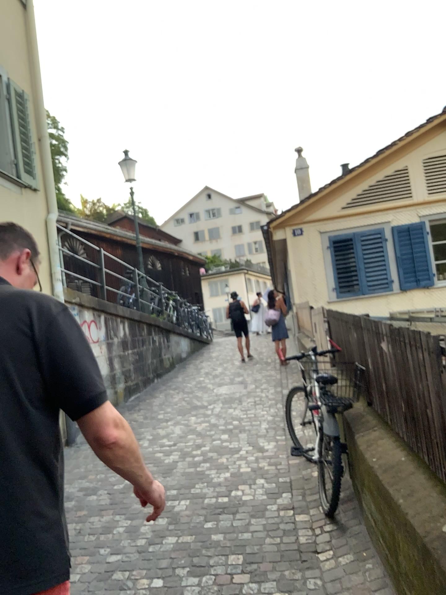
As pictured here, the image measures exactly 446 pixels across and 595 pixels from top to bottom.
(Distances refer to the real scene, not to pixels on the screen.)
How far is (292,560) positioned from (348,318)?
5.65ft

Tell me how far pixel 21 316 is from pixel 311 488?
3226 mm

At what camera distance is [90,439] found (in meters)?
1.15

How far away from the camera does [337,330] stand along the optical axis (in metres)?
4.15

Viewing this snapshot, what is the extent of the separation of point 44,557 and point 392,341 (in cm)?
179

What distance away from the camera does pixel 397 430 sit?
2479mm

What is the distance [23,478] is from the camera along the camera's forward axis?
103 centimetres

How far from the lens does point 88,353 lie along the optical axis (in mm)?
1125

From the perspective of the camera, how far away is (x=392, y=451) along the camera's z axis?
8.46 ft

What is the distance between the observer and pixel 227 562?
287cm

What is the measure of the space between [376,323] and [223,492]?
201 cm

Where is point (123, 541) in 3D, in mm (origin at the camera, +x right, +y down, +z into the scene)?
(-659, 1605, 3273)

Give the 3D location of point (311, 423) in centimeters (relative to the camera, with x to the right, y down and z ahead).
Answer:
(76, 111, 436)

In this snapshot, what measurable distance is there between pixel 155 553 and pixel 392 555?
1.47 metres

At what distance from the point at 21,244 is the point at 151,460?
3908 mm

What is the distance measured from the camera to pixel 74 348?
1.10 metres

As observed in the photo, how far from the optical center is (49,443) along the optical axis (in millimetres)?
1094

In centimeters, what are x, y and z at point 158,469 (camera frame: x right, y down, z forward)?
(-60, 159, 459)
